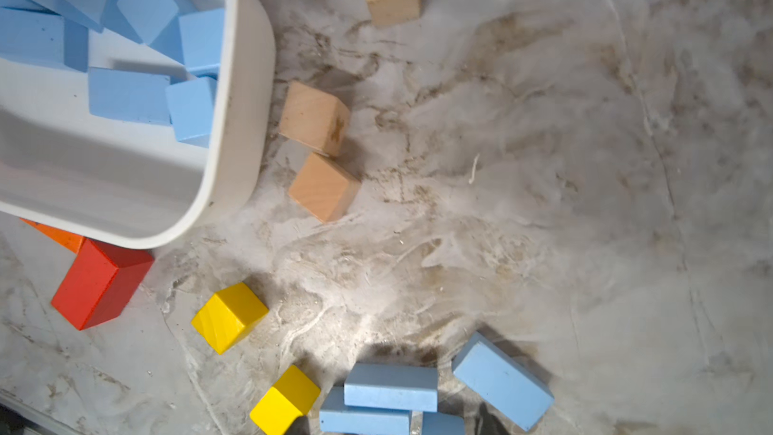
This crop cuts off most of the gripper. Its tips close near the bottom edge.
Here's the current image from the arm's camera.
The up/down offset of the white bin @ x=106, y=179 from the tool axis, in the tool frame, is 3 cm up.
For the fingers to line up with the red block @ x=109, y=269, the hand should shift 20 cm to the left.
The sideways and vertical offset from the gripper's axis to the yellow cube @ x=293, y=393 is 7 cm to the left and 9 cm down.
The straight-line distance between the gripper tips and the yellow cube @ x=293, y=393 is 15 cm.
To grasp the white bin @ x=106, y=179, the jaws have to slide left.
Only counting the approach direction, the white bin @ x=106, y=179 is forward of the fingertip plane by 17 cm.
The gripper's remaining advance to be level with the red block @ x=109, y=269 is 12 cm.
